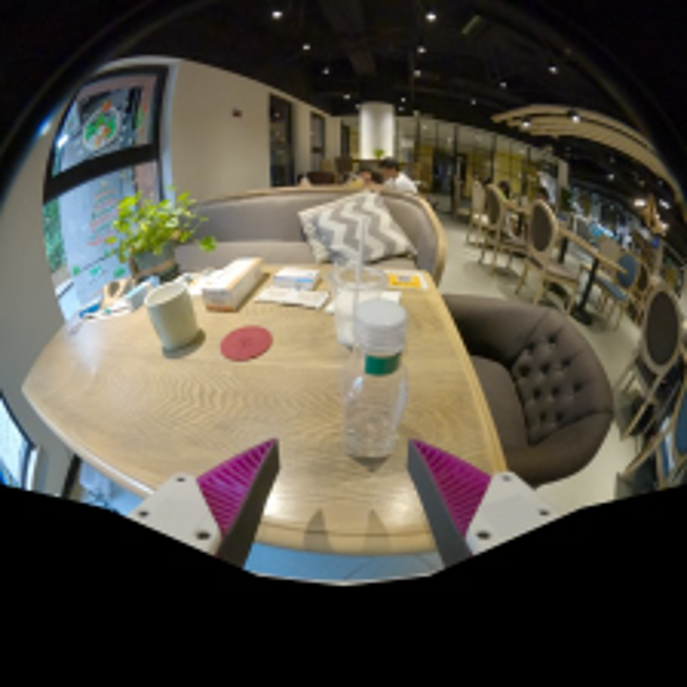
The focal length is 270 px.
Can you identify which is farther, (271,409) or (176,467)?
(271,409)

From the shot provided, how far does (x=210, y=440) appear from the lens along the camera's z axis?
27.5 cm

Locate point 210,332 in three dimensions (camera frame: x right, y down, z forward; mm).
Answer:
(-244, -18, 447)

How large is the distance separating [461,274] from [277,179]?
10.541 feet

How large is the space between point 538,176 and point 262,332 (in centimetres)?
705.3

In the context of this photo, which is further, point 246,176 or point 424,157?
point 424,157

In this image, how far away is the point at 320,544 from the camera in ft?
0.623

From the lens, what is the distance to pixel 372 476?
249 millimetres

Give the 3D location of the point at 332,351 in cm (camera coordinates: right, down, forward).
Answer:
(-1.7, 1.3, 41.0)

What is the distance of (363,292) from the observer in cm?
36.1

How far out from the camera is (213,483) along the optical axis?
0.317 ft

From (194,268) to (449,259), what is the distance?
266.3 centimetres

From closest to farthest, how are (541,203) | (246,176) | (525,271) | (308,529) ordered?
1. (308,529)
2. (541,203)
3. (525,271)
4. (246,176)

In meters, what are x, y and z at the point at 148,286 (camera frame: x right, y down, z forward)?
(-0.519, -0.149, 0.560)

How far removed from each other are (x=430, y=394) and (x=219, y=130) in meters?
2.849

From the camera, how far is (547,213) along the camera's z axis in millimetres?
1426

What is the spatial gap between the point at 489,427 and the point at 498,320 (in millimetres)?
547

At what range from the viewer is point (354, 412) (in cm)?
22.5

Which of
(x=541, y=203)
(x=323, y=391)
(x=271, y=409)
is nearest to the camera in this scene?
(x=271, y=409)

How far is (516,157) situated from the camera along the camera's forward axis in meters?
3.969

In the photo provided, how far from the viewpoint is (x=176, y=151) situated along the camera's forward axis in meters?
1.323

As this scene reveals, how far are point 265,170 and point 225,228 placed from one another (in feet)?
6.711

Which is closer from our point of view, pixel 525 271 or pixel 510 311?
pixel 510 311
